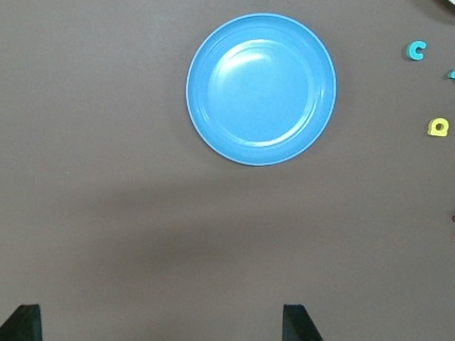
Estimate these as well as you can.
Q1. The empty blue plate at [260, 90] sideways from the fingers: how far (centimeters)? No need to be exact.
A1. right by 10

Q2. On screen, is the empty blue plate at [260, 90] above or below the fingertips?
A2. above

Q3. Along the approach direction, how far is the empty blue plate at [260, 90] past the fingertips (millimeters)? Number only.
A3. 396

